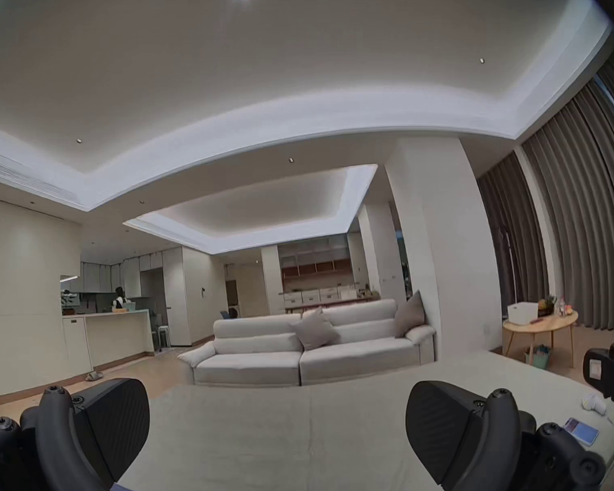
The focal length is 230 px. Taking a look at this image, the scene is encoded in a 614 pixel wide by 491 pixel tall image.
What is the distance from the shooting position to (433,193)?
6.694 feet

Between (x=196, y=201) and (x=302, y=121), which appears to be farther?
(x=196, y=201)

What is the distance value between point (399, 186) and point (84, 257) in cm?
671.1

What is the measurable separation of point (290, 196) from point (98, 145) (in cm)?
312.1

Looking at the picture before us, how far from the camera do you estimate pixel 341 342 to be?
2398 millimetres

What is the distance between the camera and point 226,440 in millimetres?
593

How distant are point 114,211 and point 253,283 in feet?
16.543

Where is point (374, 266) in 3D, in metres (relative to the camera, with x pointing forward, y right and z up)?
(4.139, 1.253, -0.373)

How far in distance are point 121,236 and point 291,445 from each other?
4513 mm

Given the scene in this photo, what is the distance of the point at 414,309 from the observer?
2.143 metres

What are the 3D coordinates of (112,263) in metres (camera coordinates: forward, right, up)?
(5.055, -5.597, -0.381)

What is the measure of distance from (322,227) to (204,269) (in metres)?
3.415

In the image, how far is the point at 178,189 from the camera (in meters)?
2.455

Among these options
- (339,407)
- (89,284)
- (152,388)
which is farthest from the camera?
(89,284)

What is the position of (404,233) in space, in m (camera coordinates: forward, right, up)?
(2.541, 1.123, 0.155)

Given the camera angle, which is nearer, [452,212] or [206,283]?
[452,212]

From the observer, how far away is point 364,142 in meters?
2.242

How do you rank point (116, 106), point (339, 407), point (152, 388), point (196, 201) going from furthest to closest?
point (196, 201) → point (152, 388) → point (116, 106) → point (339, 407)

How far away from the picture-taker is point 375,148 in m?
2.364

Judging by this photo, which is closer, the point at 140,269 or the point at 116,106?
the point at 116,106

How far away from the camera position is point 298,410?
0.834 m

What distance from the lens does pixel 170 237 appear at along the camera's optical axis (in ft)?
13.827

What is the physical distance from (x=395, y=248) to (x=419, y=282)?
1.840 metres
